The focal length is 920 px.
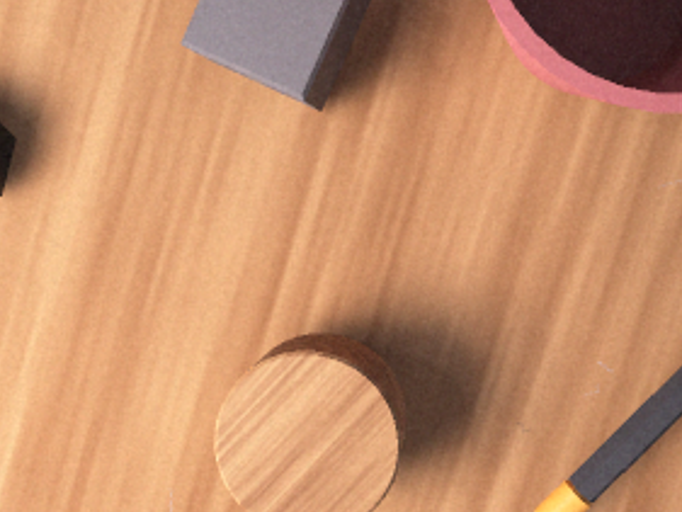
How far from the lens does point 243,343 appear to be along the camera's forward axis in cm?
23.3

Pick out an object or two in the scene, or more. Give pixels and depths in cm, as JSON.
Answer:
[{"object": "cylinder", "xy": [311, 435], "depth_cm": 20.5}, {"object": "cube", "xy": [277, 13], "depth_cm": 19.7}]

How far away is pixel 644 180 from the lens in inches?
8.63

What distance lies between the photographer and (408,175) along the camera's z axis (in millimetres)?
225

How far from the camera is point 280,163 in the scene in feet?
0.750
